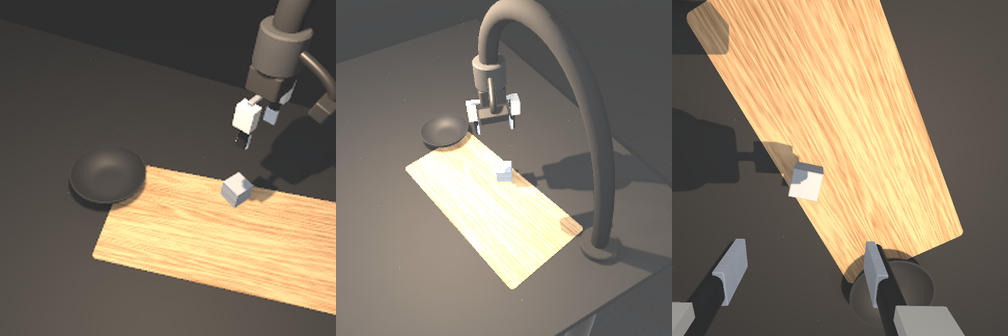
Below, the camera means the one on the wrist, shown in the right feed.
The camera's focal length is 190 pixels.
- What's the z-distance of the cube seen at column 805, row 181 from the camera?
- roughly 27.0 centimeters
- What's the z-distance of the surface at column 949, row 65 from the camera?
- roughly 29.5 centimeters
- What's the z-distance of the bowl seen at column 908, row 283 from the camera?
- roughly 39.1 centimeters
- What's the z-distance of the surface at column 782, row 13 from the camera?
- roughly 25.0 centimeters
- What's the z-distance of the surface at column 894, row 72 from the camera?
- roughly 28.7 centimeters
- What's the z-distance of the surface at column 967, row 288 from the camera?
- roughly 42.1 centimeters
